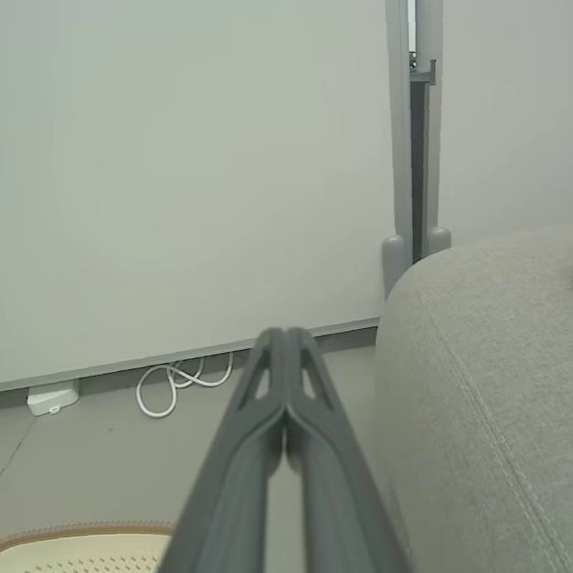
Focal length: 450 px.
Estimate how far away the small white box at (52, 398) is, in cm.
86.5
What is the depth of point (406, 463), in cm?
39.3
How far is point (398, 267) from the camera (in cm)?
79.2
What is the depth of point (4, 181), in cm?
67.9
